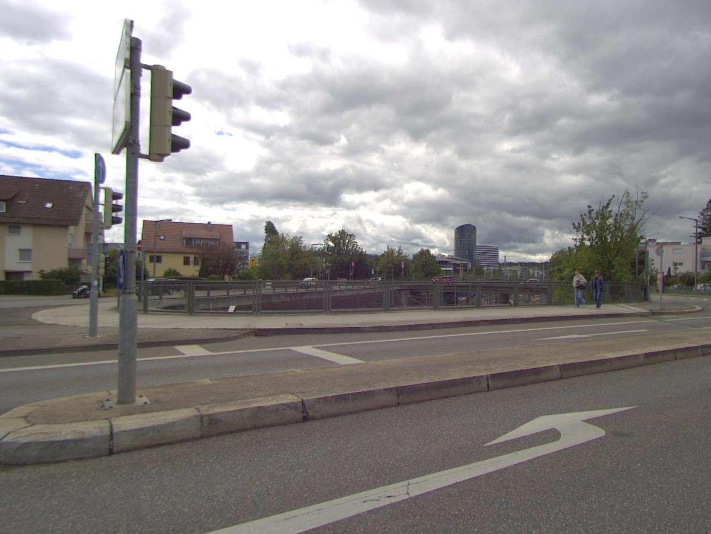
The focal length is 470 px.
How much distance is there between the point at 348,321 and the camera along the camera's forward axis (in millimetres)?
13314

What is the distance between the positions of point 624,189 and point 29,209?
49338mm

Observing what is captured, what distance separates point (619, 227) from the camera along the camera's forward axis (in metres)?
27.3

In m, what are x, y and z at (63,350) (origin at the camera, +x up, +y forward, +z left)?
(-1.56, 9.21, 5.71)

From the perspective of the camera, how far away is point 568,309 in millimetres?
18553

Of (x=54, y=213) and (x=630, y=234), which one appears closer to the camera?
(x=630, y=234)

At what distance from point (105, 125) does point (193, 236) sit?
7462 centimetres

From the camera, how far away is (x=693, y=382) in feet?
20.8

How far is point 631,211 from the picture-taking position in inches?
1071

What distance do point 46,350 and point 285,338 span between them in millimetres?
4750

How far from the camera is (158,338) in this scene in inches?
401

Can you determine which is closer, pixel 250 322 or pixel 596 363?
pixel 596 363

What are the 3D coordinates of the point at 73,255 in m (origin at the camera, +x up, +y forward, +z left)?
(1.10, 45.18, 27.02)

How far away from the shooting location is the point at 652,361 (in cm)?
760

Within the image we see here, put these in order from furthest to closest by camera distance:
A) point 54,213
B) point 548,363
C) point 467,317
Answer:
point 54,213, point 467,317, point 548,363

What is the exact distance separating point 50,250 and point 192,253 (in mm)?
30498

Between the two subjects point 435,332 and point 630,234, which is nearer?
point 435,332

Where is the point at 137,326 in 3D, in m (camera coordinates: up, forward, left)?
(-1.48, 12.35, 5.72)

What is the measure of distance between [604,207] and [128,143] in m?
29.1

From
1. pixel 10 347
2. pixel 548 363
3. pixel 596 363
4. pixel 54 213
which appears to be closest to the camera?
pixel 548 363

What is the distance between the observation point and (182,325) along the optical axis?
12544mm

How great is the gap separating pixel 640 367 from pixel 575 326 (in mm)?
6888

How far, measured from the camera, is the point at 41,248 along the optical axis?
44214 mm
